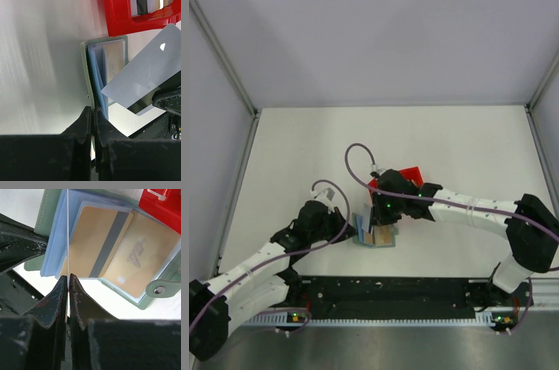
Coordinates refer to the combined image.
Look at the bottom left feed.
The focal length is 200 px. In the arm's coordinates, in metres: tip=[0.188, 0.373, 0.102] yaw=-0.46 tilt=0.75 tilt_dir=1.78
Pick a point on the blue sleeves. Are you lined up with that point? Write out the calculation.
Blue sleeves: pixel (54, 236)
Spot straight below the gripper: (100, 256)
Error right in the picture ≈ -0.032 m
Error up in the picture ≈ 0.024 m
Picture right, in the arm's axes = (cos(yaw), sin(yaw)) = (cos(-0.46), sin(-0.46)) = (0.896, -0.444)
Picture up, in the arm's axes = (-sin(yaw), cos(yaw)) = (0.444, 0.896)
Move = error right × picture right + error up × picture up = -0.032 × (0.896, -0.444) + 0.024 × (0.444, 0.896) = (-0.018, 0.036) m
Goal = tip + move = (0.188, 0.373) + (-0.018, 0.036) = (0.170, 0.409) m
Distance to move = √((-0.018)² + 0.036²) = 0.040 m
Lined up (within 0.02 m)? 0.040 ≥ 0.02, so no
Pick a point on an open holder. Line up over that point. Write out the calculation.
Open holder: pixel (46, 196)
Spot straight below the gripper: (100, 256)
Error right in the picture ≈ -0.036 m
Error up in the picture ≈ 0.059 m
Picture right, in the arm's axes = (cos(yaw), sin(yaw)) = (cos(-0.46), sin(-0.46)) = (0.896, -0.444)
Picture up, in the arm's axes = (-sin(yaw), cos(yaw)) = (0.444, 0.896)
Move = error right × picture right + error up × picture up = -0.036 × (0.896, -0.444) + 0.059 × (0.444, 0.896) = (-0.006, 0.069) m
Goal = tip + move = (0.188, 0.373) + (-0.006, 0.069) = (0.182, 0.442) m
Distance to move = √((-0.006)² + 0.069²) = 0.069 m
Lined up to begin with (within 0.02 m)? 0.069 ≥ 0.02, so no
